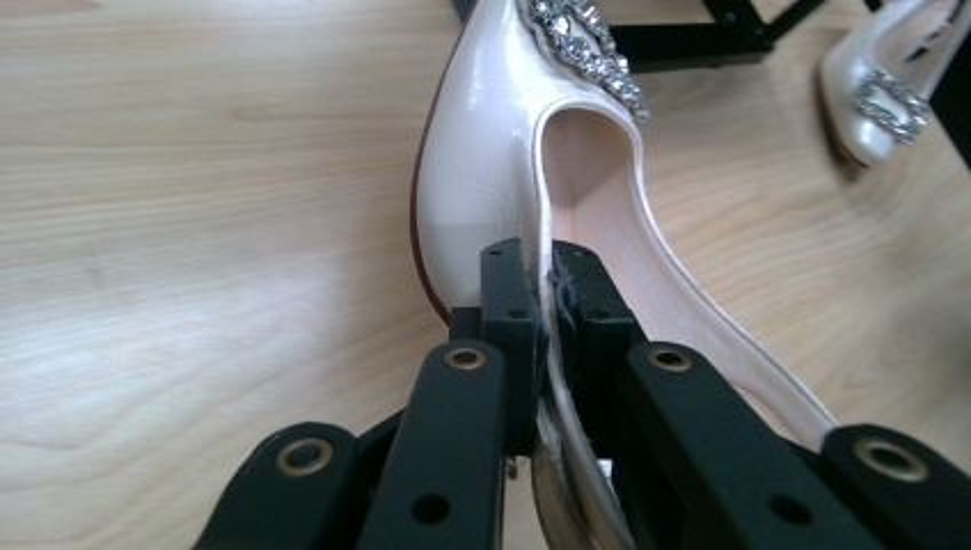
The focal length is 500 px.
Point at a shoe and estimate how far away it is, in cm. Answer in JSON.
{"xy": [928, 33], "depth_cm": 42.0}
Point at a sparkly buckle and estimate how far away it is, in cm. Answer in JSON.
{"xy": [905, 129], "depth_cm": 36.8}
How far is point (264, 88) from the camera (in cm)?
20.7
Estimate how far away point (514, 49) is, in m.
0.149
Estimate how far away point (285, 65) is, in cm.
21.5
